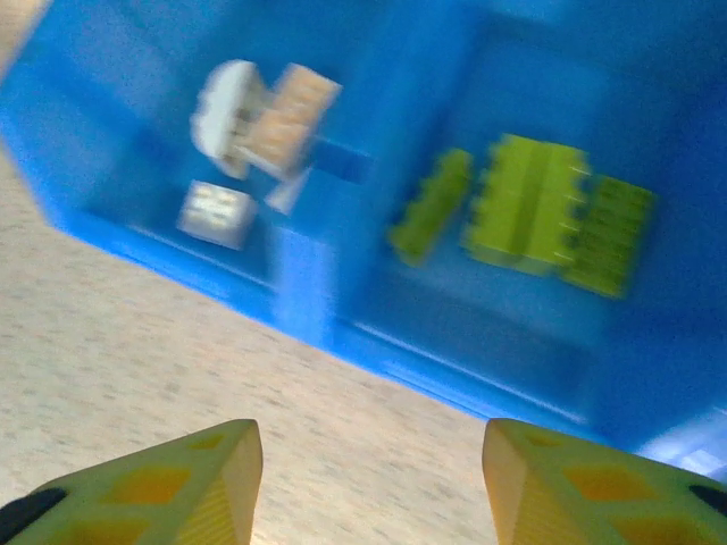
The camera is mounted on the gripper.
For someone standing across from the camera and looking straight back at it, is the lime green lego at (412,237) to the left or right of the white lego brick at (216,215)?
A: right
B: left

B

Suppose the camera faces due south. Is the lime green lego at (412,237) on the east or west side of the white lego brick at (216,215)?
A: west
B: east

A

